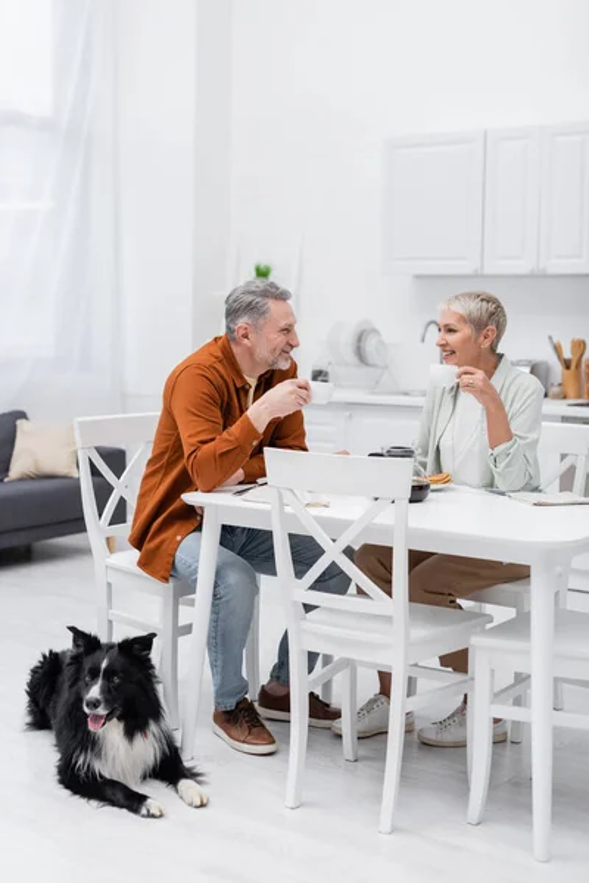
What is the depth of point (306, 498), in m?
3.027
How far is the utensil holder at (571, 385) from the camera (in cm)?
587.1
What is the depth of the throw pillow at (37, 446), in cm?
591.8
